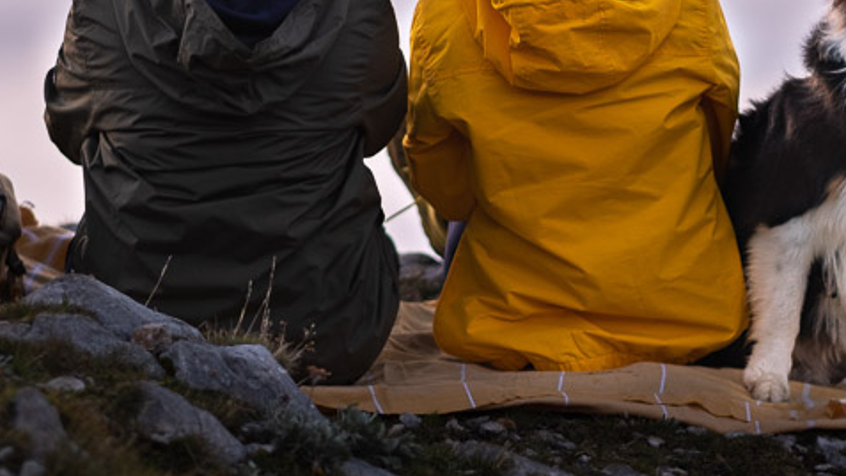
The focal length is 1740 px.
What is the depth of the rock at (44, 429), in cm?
523.0
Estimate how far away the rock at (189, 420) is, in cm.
561.7
